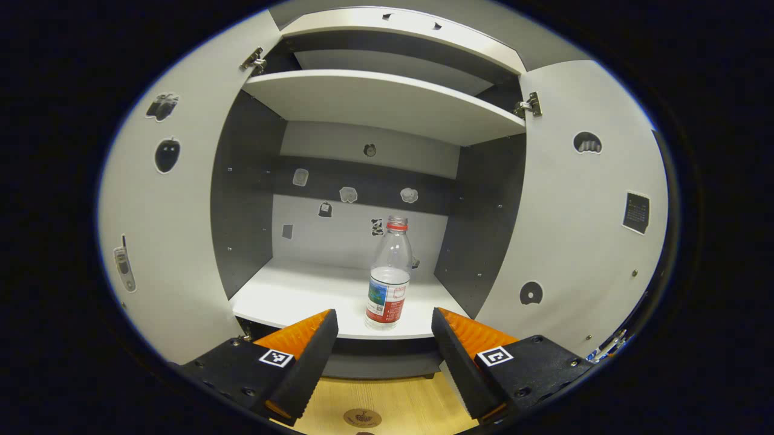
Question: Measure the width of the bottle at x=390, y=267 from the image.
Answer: About 0.057 meters.

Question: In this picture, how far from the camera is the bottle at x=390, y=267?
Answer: About 0.260 meters.

